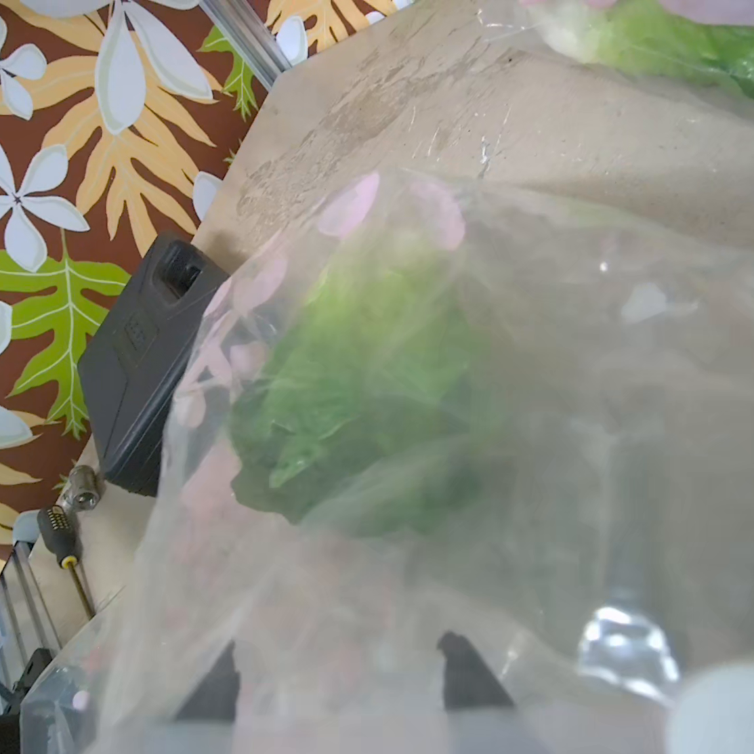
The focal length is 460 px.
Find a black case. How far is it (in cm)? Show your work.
Position in the image: (133, 360)
Edge pixels: (101, 474), (179, 238)
Span in the image = √((179 - 101)² + (474 - 238)²) = 249 px
Physical span ≈ 24.0 cm
Depth = focal length × physical span / span in the image = 460 × 24.0 / 249 = 44.3 cm
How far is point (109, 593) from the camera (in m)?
0.417
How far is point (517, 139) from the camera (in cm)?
31.1
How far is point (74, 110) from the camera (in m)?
0.552
